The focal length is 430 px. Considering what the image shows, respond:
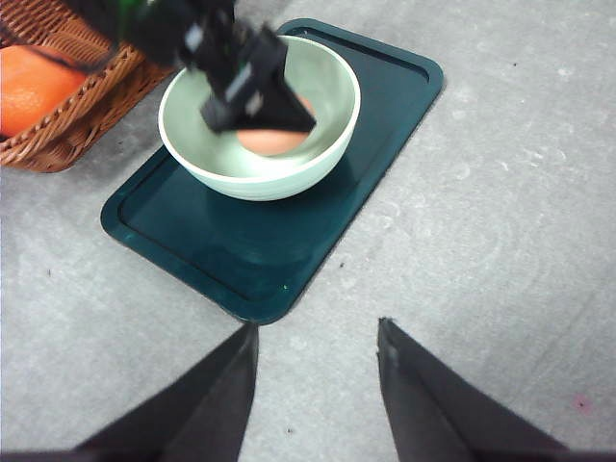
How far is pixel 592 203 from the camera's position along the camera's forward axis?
30.6cm

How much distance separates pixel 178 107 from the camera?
0.294m

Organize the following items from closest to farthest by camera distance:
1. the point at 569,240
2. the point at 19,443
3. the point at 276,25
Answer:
the point at 19,443
the point at 569,240
the point at 276,25

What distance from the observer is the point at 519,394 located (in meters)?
0.250

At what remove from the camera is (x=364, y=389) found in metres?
0.257

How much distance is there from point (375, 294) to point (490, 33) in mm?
276

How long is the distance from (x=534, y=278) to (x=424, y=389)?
0.758 ft

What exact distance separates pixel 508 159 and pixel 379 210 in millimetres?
107

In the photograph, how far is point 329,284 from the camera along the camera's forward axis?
0.952ft

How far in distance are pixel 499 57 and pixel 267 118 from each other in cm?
22.8

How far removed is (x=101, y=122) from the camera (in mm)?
357

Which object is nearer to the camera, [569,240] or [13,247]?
[569,240]

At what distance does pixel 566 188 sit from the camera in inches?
12.35

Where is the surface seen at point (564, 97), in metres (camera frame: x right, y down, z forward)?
(0.201, -0.107, 0.355)

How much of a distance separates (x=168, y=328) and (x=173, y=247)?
0.057 m

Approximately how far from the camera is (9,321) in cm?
29.3

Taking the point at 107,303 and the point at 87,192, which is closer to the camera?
the point at 107,303

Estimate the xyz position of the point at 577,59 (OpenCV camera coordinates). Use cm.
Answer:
(22.5, -14.7, 37.6)

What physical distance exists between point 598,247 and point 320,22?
0.993ft

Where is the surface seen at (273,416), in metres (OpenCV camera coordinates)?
(-0.025, 0.108, 0.253)

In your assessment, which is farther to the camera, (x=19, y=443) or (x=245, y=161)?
(x=245, y=161)

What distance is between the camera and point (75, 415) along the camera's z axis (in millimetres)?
260

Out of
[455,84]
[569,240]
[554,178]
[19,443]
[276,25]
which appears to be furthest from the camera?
[276,25]
